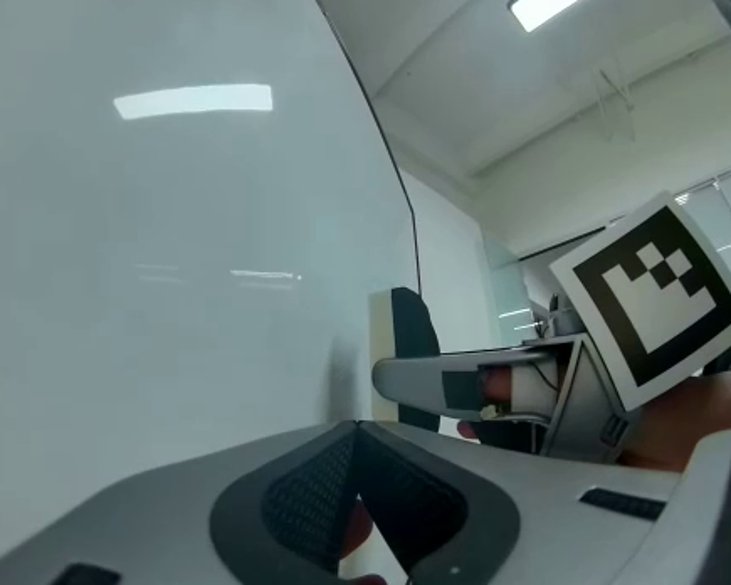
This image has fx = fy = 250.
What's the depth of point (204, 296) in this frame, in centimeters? ~9.2 centimeters
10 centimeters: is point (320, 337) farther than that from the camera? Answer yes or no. yes
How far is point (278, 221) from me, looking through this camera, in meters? ~0.145 meters
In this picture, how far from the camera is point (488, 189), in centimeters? ~271.9 centimeters
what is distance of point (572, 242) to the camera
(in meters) ~2.130 meters
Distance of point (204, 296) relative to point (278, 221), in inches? ~2.7 inches
